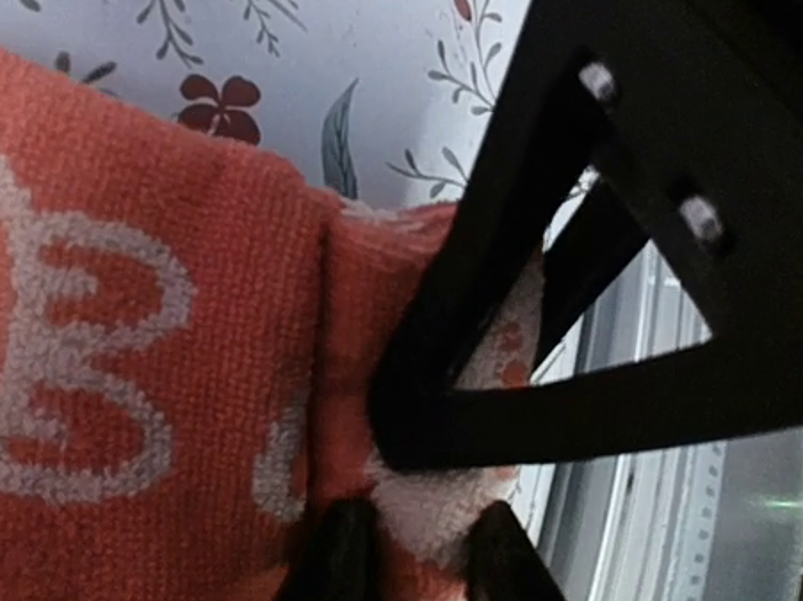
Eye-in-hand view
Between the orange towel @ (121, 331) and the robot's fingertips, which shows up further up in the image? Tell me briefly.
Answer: In the image, the orange towel @ (121, 331) appears further up.
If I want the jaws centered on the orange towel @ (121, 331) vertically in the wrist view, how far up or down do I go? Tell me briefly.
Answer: Looks like 4.4 cm up.
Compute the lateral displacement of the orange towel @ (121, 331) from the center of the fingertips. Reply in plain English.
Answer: 3.7 cm to the left to line up with the orange towel @ (121, 331).
